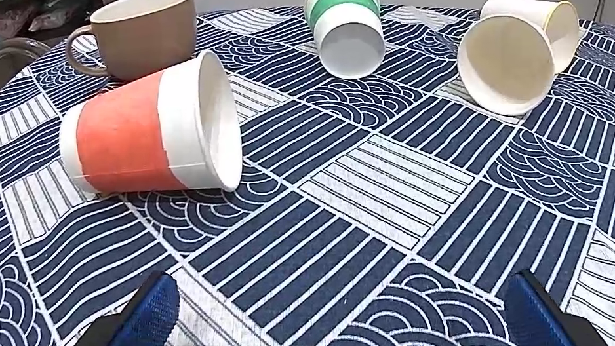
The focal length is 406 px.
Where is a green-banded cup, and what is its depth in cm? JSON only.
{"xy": [345, 30], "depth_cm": 30.1}
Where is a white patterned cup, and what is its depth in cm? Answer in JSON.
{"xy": [504, 62], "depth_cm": 28.0}
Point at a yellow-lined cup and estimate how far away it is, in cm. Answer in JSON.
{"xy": [557, 23], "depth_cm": 33.1}
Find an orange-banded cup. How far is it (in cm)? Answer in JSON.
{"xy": [151, 137], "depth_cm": 17.5}
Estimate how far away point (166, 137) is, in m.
0.17
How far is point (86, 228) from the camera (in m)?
0.19
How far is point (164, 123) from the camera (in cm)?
17.3
